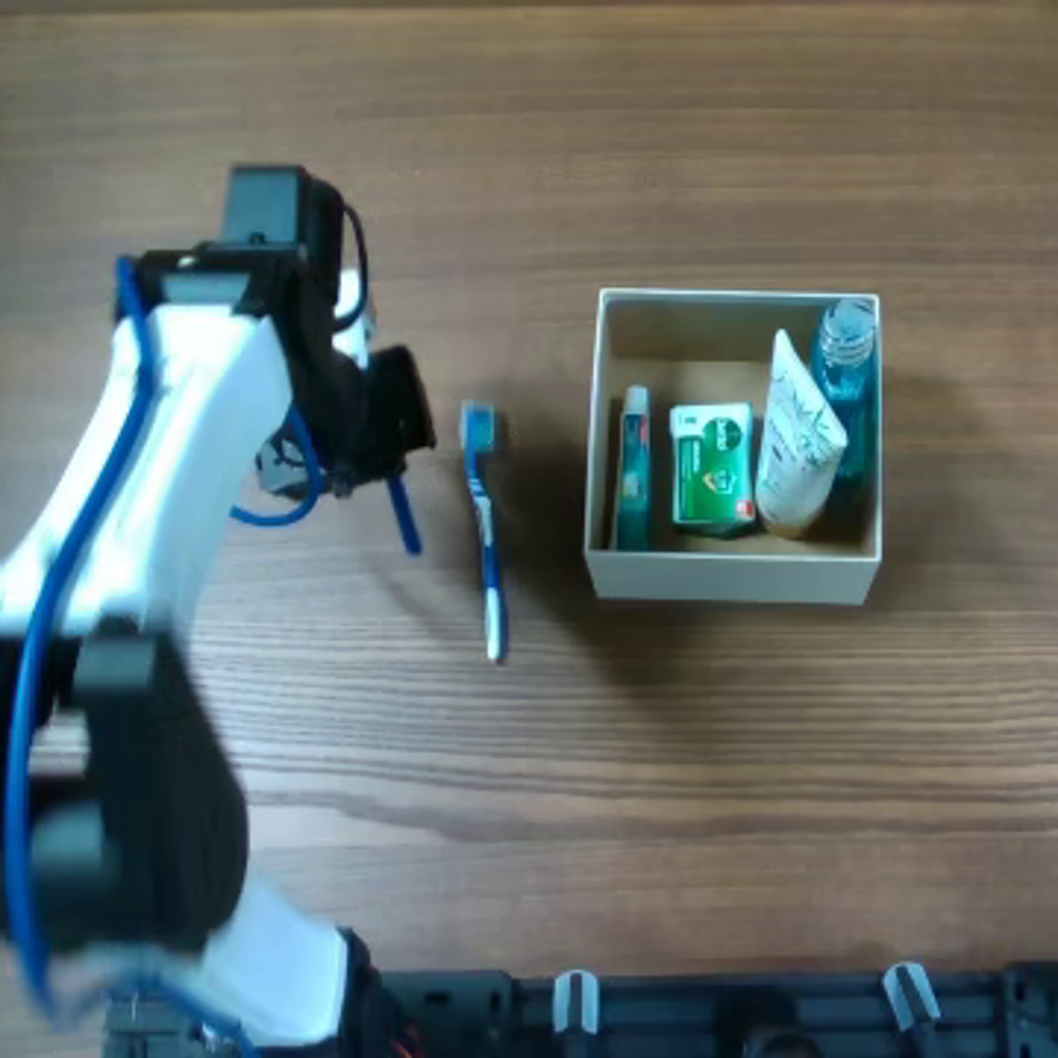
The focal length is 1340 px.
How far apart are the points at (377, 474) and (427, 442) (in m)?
0.043
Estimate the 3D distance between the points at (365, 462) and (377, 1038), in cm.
31.6
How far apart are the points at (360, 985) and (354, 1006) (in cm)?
1.0
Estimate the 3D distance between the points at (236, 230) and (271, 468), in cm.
15.4
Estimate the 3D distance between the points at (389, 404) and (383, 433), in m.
0.018
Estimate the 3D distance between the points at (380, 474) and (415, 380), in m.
0.060
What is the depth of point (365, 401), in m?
0.754
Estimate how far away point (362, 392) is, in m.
0.750
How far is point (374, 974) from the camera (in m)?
0.713
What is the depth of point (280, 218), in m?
0.683
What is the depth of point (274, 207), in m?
0.685
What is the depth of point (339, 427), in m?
0.736
